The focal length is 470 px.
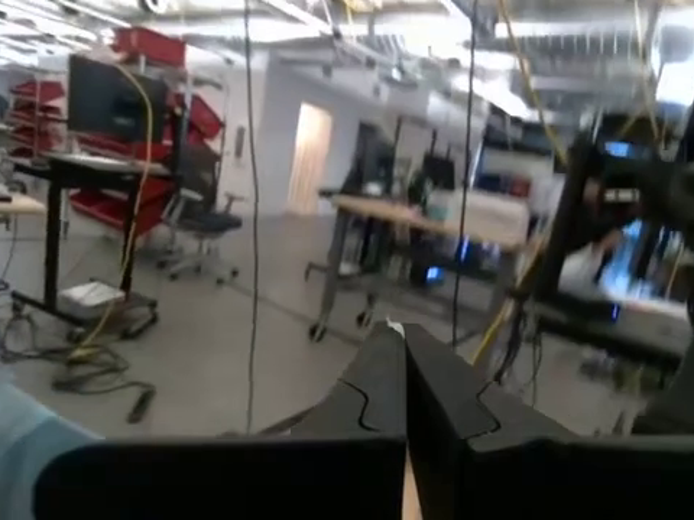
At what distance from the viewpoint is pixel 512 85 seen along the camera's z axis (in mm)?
4507

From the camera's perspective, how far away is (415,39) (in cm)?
486.2

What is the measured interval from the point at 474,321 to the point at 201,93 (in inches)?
135.02

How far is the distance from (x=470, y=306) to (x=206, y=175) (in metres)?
2.598

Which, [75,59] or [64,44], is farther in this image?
[64,44]

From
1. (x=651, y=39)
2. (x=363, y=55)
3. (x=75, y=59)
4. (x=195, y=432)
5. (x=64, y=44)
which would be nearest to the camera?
(x=195, y=432)

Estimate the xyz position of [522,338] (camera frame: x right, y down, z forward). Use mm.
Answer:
(472, 212, 1236)

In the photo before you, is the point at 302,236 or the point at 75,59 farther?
the point at 302,236

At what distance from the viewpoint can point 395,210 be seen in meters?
3.307

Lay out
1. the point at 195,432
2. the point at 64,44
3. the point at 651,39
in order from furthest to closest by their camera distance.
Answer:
1. the point at 64,44
2. the point at 651,39
3. the point at 195,432

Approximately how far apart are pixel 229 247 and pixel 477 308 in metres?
2.898

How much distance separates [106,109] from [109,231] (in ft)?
6.704

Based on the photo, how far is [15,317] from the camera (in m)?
2.817

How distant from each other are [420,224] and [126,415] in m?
1.994

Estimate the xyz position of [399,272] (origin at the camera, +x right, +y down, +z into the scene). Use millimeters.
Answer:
(453, 106, 3991)

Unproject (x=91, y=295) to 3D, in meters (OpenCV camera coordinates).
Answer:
(-1.627, 0.227, 3.033)

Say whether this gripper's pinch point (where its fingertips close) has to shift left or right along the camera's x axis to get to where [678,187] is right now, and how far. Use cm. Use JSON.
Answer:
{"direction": "right", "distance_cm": 30.2}

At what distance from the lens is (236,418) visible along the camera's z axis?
226.6 cm

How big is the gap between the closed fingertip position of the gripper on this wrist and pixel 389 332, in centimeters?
1.5

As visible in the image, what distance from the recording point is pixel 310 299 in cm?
427.6

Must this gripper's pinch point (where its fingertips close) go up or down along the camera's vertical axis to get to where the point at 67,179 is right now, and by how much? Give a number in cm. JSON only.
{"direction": "up", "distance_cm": 44.5}

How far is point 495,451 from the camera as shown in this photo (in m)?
0.052

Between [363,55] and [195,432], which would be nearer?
[195,432]

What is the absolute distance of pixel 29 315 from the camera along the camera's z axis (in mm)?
2868

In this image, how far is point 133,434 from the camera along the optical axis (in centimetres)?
201.0

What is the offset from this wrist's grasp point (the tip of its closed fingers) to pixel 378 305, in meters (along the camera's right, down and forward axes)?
(0.266, 0.386, 4.058)

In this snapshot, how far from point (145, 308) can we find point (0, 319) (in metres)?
0.794
